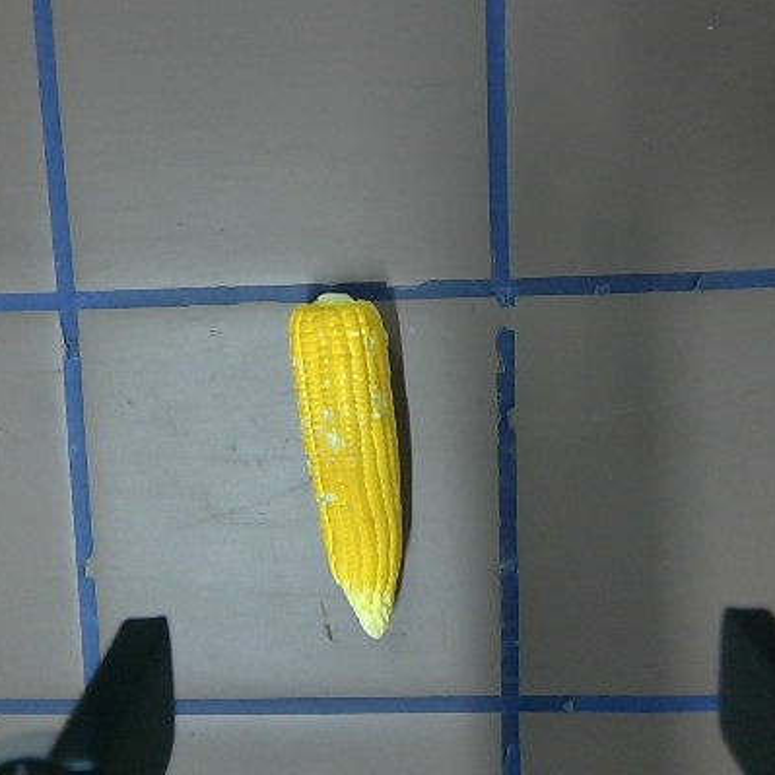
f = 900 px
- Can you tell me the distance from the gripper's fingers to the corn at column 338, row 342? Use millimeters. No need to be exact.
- About 293 mm
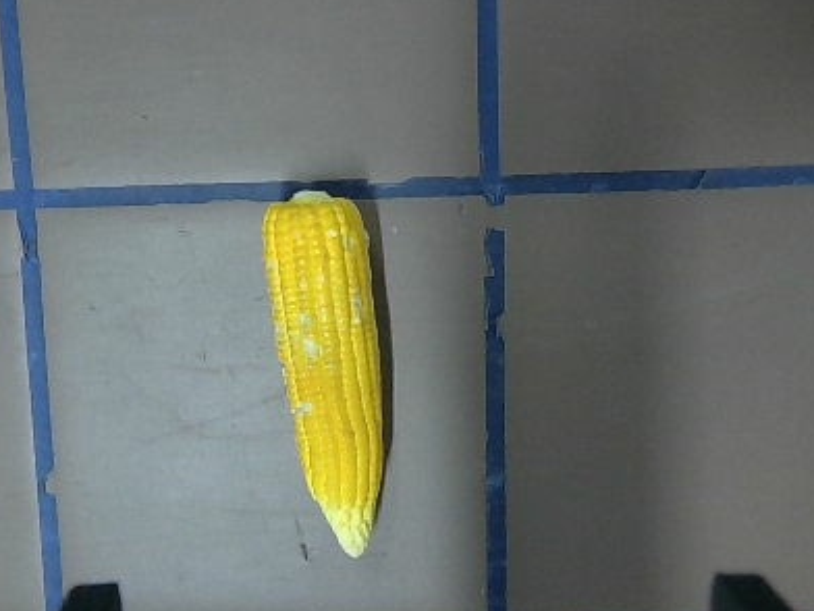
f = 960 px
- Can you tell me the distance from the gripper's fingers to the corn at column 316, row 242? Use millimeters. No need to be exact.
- About 295 mm
